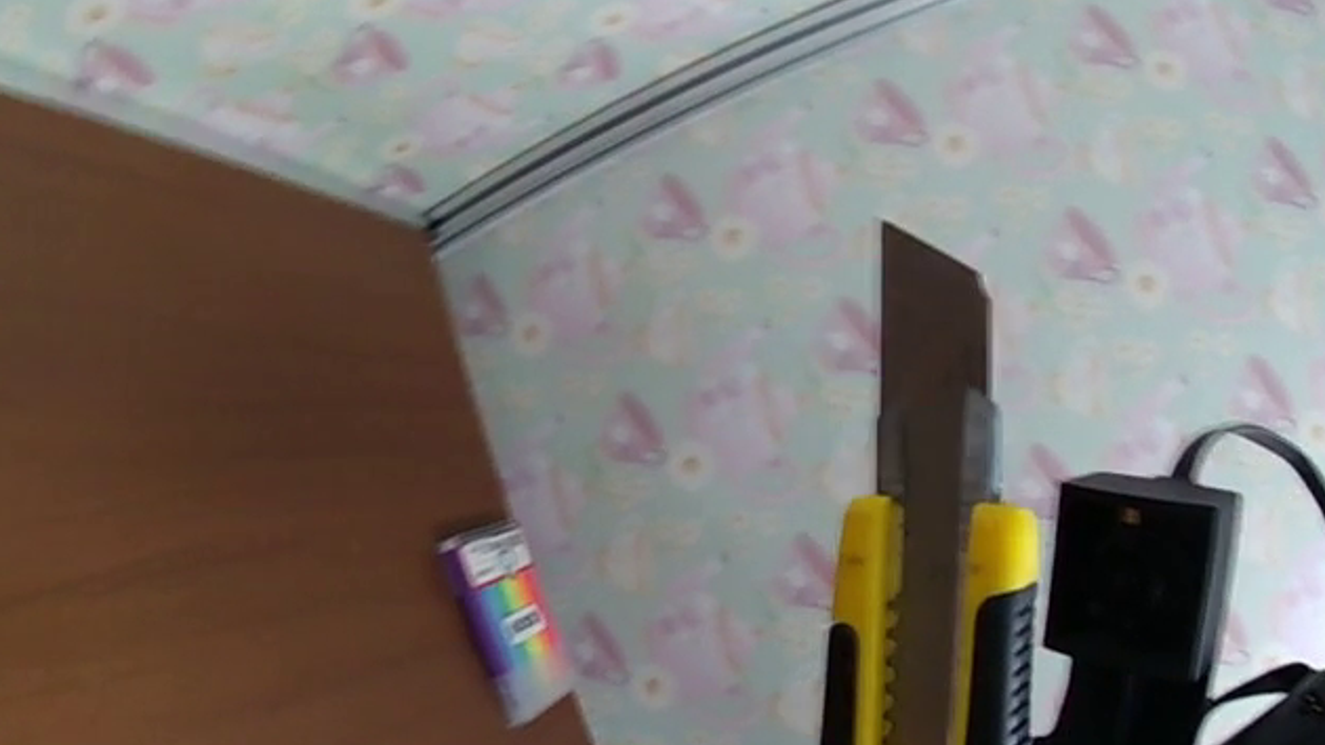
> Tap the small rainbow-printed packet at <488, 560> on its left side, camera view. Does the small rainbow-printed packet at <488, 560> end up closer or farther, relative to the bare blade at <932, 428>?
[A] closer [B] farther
A
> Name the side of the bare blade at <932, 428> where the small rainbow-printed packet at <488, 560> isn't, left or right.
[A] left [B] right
B
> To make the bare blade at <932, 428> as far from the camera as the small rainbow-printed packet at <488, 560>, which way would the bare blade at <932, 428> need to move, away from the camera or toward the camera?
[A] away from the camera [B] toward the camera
A
